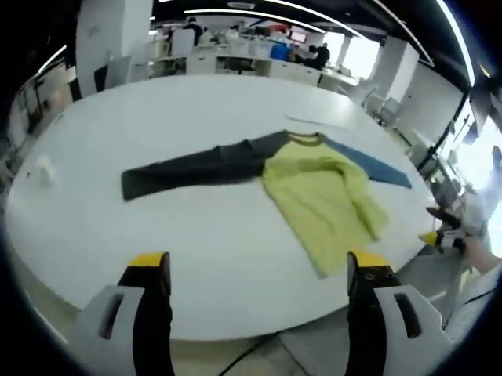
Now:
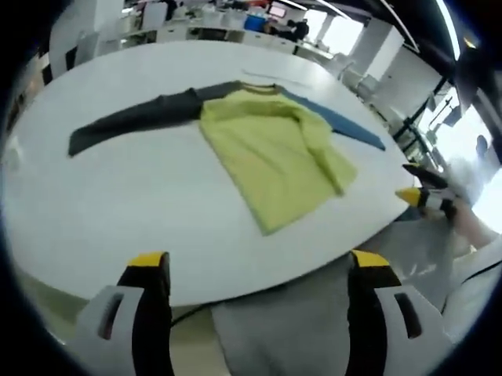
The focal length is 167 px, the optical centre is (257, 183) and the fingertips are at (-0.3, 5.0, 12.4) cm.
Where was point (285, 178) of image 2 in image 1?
[335, 231]
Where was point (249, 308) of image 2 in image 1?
[314, 335]
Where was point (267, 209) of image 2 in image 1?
[323, 260]
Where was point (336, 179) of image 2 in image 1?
[372, 228]
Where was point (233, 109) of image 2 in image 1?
[291, 167]
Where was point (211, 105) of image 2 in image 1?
[272, 163]
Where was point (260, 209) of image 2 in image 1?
[319, 260]
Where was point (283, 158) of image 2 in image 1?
[333, 214]
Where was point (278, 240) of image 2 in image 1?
[329, 281]
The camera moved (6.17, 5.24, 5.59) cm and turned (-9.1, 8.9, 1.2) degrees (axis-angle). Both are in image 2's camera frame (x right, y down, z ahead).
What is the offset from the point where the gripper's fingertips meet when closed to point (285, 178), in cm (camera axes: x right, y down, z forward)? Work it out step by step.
Same point in image 1: (335, 231)
Lens distortion: too large to triangulate
Depth ≈ 26.4 cm
Right of the camera = (x - centre x) × depth / focal length = (285 - 257) × 26.4 / 167 = 4.4 cm
Down from the camera = (y - centre y) × depth / focal length = (178 - 183) × 26.4 / 167 = -0.8 cm
Offset = (right, down, depth) - fingertips = (4.4, -0.8, 26.4) - (-0.3, 5.0, 12.4) = (4.7, -5.8, 14.0) cm
Would the fingertips close on that exact spot? no
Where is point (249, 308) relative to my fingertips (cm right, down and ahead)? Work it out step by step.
Same point in image 1: (314, 335)
Lens distortion: too large to triangulate
Depth ≈ 15.0 cm
Right of the camera ≈ -1.0 cm
Down from the camera ≈ 14.2 cm
Offset = (right, down, depth) - fingertips = (-1.0, 14.2, 15.0) - (-0.3, 5.0, 12.4) = (-0.7, 9.2, 2.6) cm
Would the fingertips close on that exact spot? no
